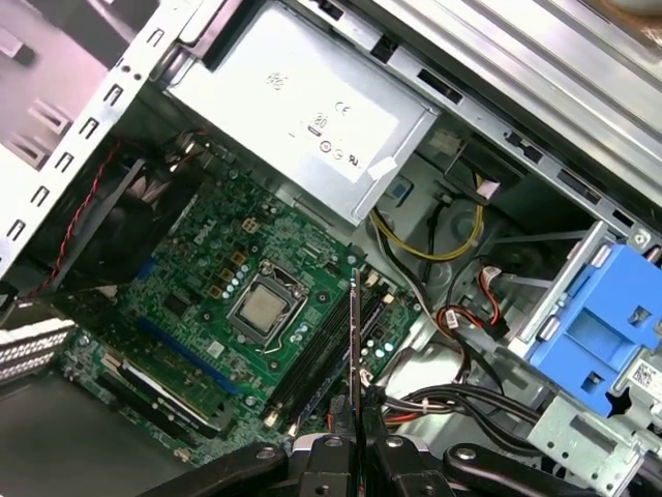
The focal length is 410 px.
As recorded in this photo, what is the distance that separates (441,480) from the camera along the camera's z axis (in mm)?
92

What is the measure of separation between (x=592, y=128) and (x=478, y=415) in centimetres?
19.8

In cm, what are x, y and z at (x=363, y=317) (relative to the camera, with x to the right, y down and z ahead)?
(2.8, 5.5, 35.1)

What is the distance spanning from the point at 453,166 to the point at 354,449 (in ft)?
0.56

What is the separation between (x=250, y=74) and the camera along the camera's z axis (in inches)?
9.00

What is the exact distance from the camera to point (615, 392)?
223mm

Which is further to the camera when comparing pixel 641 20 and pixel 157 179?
pixel 641 20

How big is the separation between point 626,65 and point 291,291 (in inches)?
10.96

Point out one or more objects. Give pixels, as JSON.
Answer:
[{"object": "stick", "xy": [354, 353]}]

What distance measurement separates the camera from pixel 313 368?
366mm

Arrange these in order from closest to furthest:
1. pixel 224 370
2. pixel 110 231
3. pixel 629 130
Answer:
pixel 629 130
pixel 110 231
pixel 224 370

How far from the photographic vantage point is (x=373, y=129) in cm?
22.7

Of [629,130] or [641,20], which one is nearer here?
[629,130]

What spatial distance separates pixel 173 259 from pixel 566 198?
31.2 centimetres

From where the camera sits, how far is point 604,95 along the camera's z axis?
0.21 m

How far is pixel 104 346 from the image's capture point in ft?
0.98

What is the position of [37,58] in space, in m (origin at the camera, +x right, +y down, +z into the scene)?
(-0.274, -0.181, 0.378)

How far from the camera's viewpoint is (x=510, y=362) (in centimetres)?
32.3
